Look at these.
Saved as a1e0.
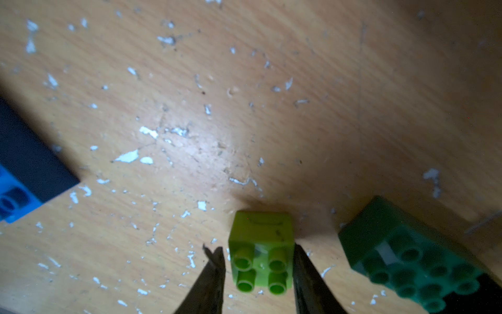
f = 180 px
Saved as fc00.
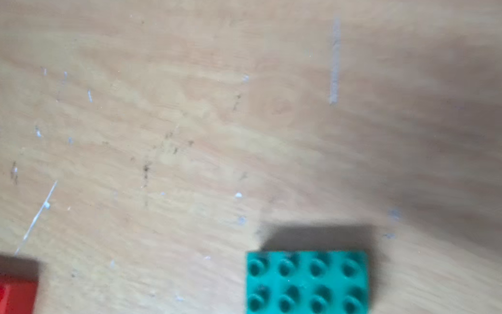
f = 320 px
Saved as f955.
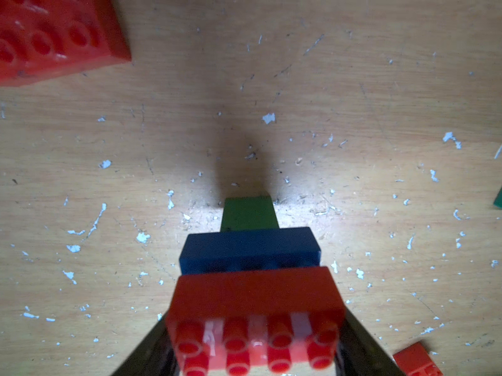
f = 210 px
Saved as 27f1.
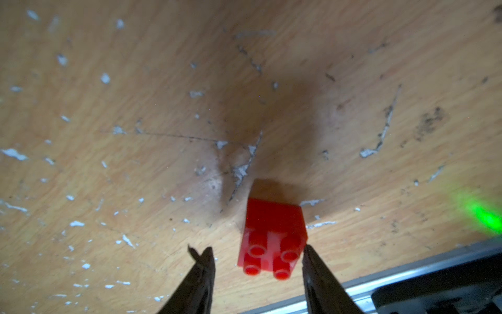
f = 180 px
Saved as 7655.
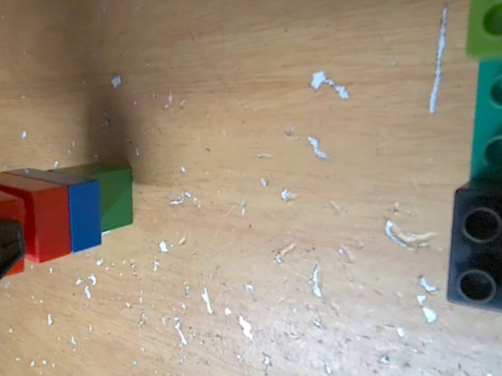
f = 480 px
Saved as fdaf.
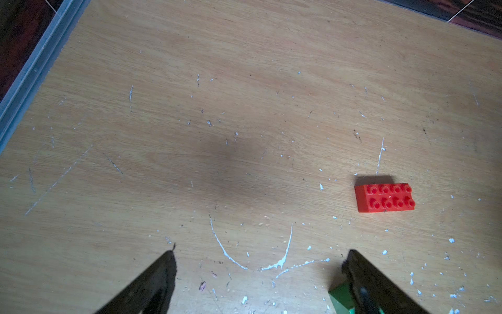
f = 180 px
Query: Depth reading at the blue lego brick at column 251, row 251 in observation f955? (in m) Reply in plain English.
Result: Somewhere near 0.088 meters.
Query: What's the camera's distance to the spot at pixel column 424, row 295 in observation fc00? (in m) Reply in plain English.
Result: Close to 0.148 meters.
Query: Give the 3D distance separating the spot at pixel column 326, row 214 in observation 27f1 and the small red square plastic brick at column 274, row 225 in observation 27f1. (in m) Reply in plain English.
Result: Looks like 0.036 meters.
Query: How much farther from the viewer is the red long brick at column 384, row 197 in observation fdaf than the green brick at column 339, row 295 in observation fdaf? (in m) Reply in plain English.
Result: 0.030 meters more distance.
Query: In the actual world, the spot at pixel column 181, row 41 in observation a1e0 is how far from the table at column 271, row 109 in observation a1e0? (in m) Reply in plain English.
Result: Best guess: 0.044 meters.
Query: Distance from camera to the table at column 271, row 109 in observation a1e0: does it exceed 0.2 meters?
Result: No
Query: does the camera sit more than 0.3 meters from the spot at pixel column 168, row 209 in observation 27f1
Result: No
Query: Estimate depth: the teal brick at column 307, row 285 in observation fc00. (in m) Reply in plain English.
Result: Approximately 0.156 meters.
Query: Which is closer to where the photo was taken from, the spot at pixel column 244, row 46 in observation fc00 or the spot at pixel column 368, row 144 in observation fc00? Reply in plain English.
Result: The spot at pixel column 368, row 144 in observation fc00, I think.
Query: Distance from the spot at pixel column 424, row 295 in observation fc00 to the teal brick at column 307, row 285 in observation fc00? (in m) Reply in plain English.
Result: Roughly 0.059 meters.
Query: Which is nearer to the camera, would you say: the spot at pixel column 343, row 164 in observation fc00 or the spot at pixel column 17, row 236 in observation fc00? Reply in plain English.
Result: The spot at pixel column 343, row 164 in observation fc00 is the nearer one.
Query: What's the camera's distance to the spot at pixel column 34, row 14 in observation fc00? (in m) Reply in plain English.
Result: Estimated at 0.307 meters.
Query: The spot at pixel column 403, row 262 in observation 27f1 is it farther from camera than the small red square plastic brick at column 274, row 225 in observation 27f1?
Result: Yes
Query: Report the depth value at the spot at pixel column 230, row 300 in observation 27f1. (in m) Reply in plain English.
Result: Maybe 0.154 meters.
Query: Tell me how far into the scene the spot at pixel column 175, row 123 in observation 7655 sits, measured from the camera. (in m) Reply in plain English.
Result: Somewhere near 0.243 meters.
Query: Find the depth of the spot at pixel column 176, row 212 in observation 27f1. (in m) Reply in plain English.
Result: Around 0.105 meters.
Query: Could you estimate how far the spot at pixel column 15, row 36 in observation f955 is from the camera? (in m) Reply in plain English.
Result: 0.091 meters, roughly.
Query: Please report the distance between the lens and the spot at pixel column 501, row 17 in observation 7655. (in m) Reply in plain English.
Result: The spot at pixel column 501, row 17 in observation 7655 sits about 0.138 meters away.
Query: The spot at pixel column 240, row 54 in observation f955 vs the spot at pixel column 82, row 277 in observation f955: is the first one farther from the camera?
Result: No
